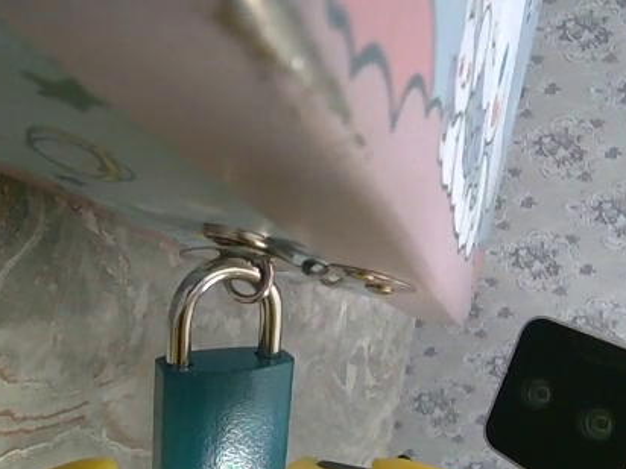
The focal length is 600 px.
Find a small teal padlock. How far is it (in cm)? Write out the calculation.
Position in the image: (222, 399)
Edges: (155, 380), (292, 380)
Span in pixels = 292 - 155 = 137 px
Actual span ≈ 2.4 cm
Depth = focal length · actual span / span in pixels = 600 · 2.4 / 137 = 10.5 cm
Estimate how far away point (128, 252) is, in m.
0.145
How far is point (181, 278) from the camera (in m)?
0.169
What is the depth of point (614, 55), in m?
0.575
